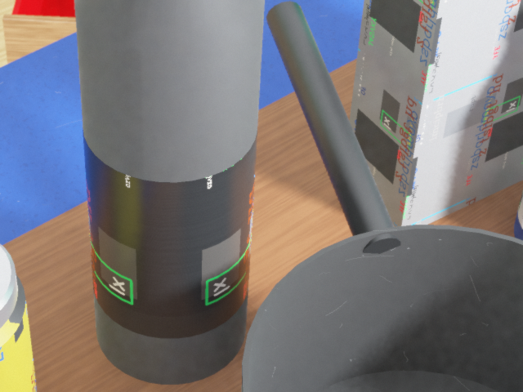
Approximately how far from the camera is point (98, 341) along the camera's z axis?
73.7cm

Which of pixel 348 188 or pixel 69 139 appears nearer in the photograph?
pixel 348 188

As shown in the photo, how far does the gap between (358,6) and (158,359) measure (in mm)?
407

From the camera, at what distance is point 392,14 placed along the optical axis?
730 millimetres

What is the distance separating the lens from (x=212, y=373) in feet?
2.372

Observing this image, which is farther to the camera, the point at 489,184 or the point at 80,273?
the point at 489,184

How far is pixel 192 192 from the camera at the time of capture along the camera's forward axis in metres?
0.618

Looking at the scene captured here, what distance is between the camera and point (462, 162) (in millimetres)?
800

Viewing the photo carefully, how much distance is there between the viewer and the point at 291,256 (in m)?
0.795

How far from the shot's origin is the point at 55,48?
94.5cm

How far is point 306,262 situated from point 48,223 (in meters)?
0.236

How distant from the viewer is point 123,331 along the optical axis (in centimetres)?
69.7

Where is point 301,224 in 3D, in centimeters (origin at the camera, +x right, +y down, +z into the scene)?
(2.6, 1.8, 81.7)

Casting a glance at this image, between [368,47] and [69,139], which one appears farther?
[69,139]

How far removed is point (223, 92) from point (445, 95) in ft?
0.668

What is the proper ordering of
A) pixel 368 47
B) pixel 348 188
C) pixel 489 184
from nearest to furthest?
pixel 348 188
pixel 368 47
pixel 489 184

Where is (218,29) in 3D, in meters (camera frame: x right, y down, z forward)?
(-0.019, -0.073, 0.563)

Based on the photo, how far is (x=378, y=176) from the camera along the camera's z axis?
2.646 ft

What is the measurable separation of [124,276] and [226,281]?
55mm

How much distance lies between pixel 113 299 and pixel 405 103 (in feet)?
0.685

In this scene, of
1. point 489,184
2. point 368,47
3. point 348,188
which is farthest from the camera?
point 489,184

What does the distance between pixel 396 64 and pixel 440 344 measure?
165 millimetres

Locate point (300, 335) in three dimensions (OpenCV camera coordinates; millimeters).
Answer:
(20, 73, 665)
